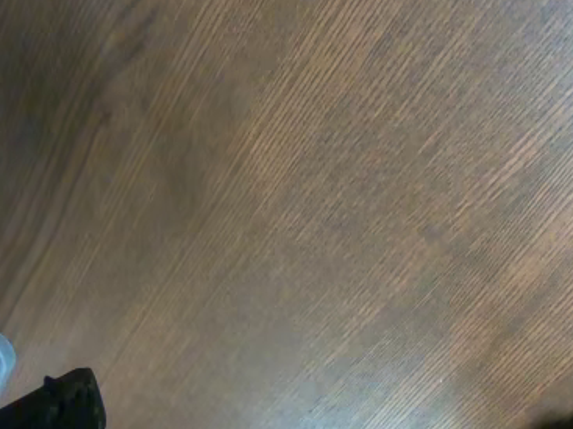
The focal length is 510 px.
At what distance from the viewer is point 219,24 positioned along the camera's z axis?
0.26 meters

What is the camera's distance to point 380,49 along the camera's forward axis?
9.39 inches

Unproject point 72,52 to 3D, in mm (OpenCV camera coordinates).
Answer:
(-112, -86, 282)

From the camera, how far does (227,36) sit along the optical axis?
0.26m

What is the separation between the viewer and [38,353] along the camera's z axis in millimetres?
369

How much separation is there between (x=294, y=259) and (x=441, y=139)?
10.6 cm

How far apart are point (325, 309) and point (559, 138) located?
6.18 inches

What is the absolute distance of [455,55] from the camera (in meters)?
0.23

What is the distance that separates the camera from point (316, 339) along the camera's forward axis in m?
0.31

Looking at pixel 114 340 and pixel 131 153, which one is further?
pixel 114 340

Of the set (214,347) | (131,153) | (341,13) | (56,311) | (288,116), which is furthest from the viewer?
(56,311)

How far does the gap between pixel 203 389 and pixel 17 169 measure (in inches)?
7.00

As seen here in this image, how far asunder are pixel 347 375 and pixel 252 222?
111 mm

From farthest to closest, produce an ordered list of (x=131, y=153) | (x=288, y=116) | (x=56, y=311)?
(x=56, y=311)
(x=131, y=153)
(x=288, y=116)

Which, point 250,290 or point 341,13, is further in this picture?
point 250,290

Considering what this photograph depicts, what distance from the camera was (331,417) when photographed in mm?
323

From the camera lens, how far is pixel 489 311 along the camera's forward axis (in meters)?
0.27

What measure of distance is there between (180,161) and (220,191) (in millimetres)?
27

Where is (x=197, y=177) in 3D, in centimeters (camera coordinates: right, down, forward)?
(-4.8, -2.1, 28.8)

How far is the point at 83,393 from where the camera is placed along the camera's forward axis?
3.71 inches

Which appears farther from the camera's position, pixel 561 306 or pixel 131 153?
pixel 131 153

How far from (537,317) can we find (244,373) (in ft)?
0.60

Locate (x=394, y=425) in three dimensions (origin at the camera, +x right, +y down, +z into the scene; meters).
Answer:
(0.068, 0.132, 0.312)
